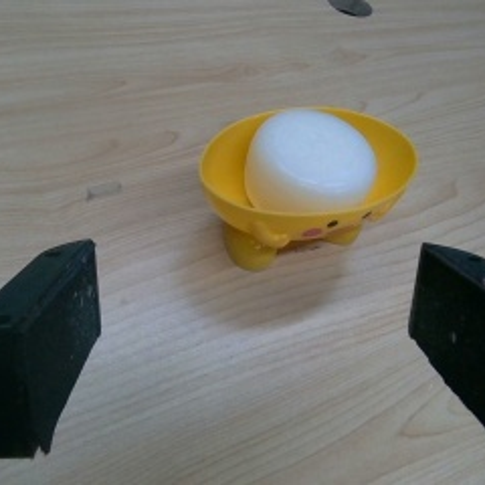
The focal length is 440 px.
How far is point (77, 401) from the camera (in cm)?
19.3
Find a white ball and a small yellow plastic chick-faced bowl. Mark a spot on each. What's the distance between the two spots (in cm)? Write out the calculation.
White ball: pixel (312, 156), depth ≈ 21.4 cm
Small yellow plastic chick-faced bowl: pixel (261, 231), depth ≈ 21.0 cm
Difference in the image plane ≈ 4.4 cm
Depth difference = 21.4 − 21.0 = 0.4 cm
Straight-line distance = √(difference in the image plane² + depth difference²) = √(4.4² + 0.4²) = 4.4 cm
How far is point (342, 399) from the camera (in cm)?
21.3
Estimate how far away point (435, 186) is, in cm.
31.5
